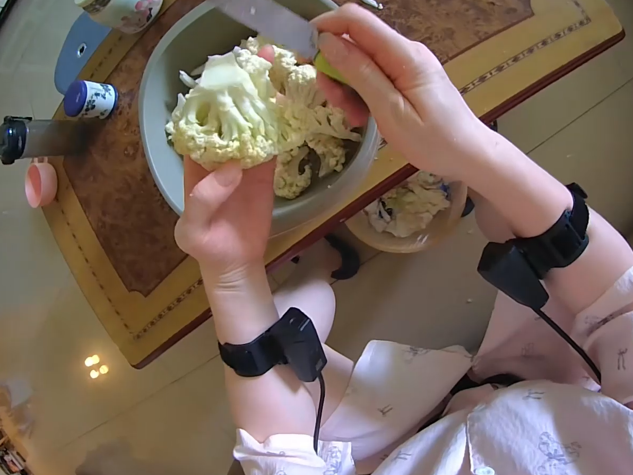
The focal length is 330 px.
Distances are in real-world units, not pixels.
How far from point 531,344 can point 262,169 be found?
0.355 m

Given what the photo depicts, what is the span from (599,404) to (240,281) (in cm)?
30.5

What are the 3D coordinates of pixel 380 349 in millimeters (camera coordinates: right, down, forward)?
(88, 158, 435)

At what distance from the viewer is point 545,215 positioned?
0.623 feet

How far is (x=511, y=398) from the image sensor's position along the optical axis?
0.229 metres

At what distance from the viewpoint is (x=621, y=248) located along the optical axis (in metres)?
0.185

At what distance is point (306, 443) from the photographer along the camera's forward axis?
0.301 metres

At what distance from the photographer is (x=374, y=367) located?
16.37 inches

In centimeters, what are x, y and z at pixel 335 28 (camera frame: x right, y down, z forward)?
(0.7, -11.5, 15.3)

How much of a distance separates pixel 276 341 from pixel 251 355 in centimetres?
2.8

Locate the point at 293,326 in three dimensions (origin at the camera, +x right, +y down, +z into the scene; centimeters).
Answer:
(-2.0, 7.2, 26.0)

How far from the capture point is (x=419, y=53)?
15.7 cm

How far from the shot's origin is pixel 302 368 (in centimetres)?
27.7

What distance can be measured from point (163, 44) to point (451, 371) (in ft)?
1.798

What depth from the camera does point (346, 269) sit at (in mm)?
783

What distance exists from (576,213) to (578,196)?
0.020 metres

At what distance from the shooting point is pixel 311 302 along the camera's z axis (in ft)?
1.697
